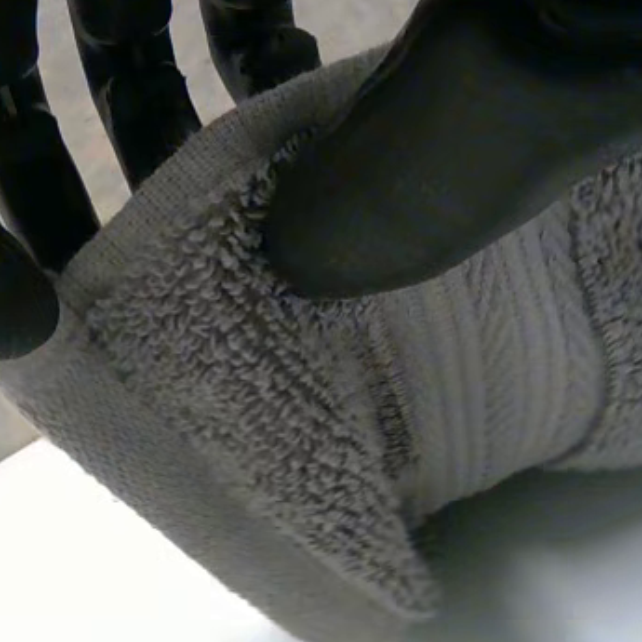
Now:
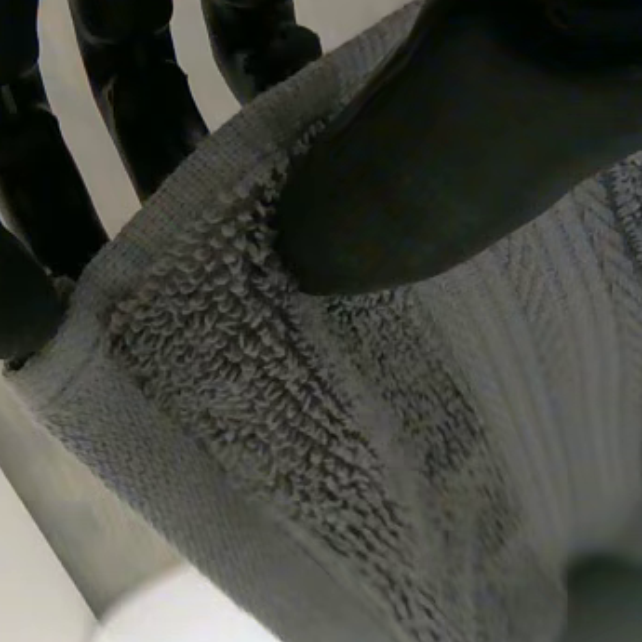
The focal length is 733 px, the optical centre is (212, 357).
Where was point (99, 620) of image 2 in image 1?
out of view
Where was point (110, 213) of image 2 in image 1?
out of view
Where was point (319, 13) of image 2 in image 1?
out of view
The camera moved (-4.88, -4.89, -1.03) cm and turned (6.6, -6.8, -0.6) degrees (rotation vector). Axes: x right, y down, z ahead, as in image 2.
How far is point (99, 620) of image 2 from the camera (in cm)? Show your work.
In image 1: out of view, so can't triangulate
Depth by eye ≈ 69.9 cm
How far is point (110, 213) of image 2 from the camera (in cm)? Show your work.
In image 1: out of view, so can't triangulate
Depth by eye ≈ 66.5 cm
